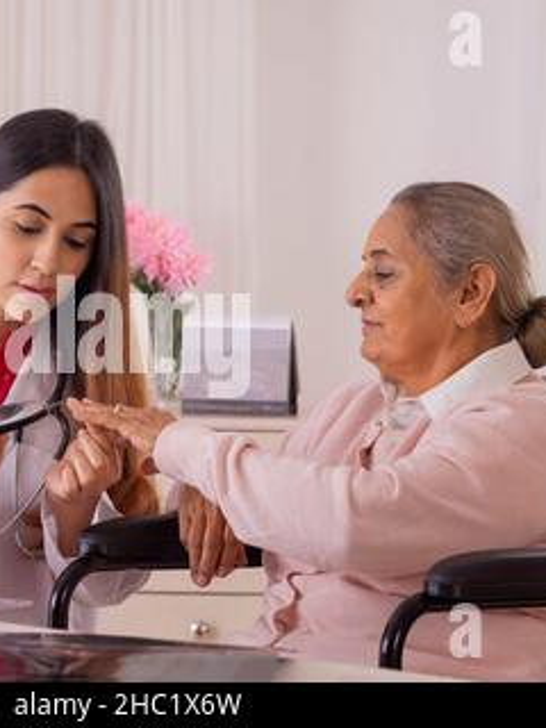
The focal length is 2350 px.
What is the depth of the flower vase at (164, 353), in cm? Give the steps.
Edges: (166, 293), (166, 410)
Actual size ≈ 17.6 cm
Size in the image = 410 − 293 = 117 px
Distance = focal length × actual size ÷ size in the image = 2350 × 17.6 ÷ 117 = 353.5 cm
